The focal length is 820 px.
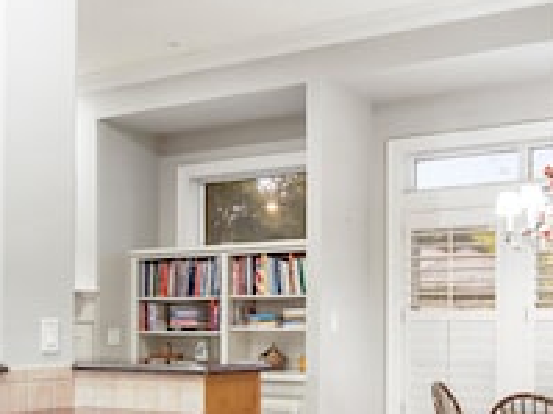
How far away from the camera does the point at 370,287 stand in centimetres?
519

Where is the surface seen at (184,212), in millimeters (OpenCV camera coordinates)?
(-663, 66, 6198)

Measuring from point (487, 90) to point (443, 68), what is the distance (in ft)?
1.70

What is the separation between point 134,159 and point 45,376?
3.52m

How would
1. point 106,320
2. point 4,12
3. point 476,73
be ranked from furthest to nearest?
point 106,320 → point 476,73 → point 4,12

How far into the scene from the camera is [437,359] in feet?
16.3

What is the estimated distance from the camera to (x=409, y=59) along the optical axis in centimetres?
465

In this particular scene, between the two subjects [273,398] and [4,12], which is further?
[273,398]

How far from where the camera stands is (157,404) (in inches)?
106

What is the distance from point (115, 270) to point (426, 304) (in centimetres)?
222

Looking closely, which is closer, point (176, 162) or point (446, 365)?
point (446, 365)

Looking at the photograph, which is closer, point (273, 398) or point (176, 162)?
point (273, 398)

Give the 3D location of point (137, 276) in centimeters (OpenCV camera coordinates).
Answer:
(-97, 52, 591)

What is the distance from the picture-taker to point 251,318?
5.41 metres

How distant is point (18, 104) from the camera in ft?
9.07

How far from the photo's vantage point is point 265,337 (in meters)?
5.51

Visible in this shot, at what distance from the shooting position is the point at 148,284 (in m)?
5.87

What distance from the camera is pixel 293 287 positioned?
5.14 m

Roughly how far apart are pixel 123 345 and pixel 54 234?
10.3ft

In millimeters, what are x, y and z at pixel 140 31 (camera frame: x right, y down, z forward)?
(-787, -1010, 5109)

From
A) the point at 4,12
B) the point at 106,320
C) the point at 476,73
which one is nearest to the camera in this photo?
the point at 4,12

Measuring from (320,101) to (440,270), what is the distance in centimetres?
127

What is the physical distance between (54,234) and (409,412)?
9.64ft
